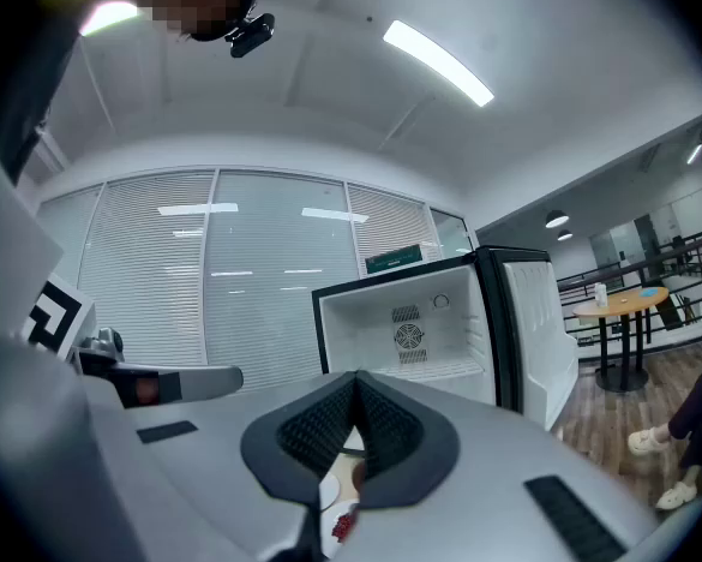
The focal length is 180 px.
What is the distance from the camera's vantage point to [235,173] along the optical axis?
48.55 inches

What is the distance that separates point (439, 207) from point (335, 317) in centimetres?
241.3

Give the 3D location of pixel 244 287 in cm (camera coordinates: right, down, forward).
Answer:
(-69.3, 4.0, 108.7)

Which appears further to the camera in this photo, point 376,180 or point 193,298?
point 376,180

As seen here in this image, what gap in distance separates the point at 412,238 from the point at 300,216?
114.5cm

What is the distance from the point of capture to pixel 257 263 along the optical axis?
1.158 m

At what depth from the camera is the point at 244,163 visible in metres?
1.268

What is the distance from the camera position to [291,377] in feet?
3.453

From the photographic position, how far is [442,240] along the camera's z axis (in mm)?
2158

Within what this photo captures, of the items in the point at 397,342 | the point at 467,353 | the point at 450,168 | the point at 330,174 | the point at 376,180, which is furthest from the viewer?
the point at 450,168

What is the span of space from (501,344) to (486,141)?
3211mm

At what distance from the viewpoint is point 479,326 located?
0.333 meters

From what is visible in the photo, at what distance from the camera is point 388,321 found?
1.966 ft

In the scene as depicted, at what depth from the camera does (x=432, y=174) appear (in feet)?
7.978

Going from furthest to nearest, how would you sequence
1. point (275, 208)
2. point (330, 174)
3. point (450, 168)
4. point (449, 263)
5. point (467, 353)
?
point (450, 168)
point (330, 174)
point (275, 208)
point (467, 353)
point (449, 263)

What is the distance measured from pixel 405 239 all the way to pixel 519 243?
196.5 centimetres

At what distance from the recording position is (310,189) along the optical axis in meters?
1.487

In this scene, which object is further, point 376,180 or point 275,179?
point 376,180

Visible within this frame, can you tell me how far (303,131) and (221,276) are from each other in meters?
1.725

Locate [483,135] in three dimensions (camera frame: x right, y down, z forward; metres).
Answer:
(1.881, -2.137, 1.833)

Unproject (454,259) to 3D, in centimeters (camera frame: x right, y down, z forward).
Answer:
(22.3, -4.6, 35.7)

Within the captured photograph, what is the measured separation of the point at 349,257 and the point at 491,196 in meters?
2.429
